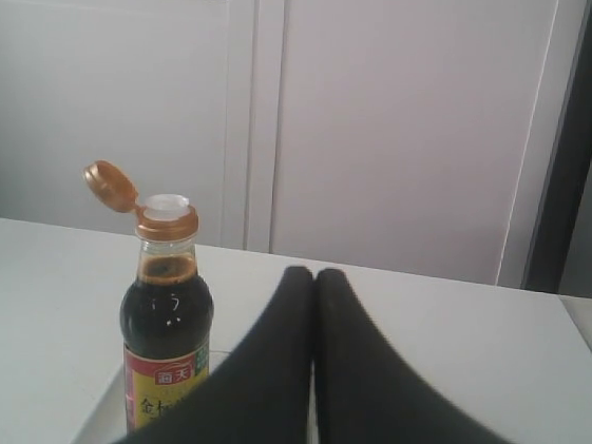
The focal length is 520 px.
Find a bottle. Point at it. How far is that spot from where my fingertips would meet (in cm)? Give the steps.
Where the fingertips would meet: at (311, 306), depth ≈ 12.0 cm
Bottle: at (166, 328), depth ≈ 36.2 cm
Ahead = object depth − fingertip depth = 36.2 − 12.0 = 24.2 cm
Right of the fingertips ≈ -10.2 cm
Down from the fingertips ≈ 7.9 cm
Distance = √(ahead² + right² + down²) = √(24.2² + (-10.2)² + 7.9²) = 27.4 cm
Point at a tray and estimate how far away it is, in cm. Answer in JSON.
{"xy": [102, 410], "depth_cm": 48.4}
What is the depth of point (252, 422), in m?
0.061
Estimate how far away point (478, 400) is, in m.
0.544
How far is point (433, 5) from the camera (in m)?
1.108
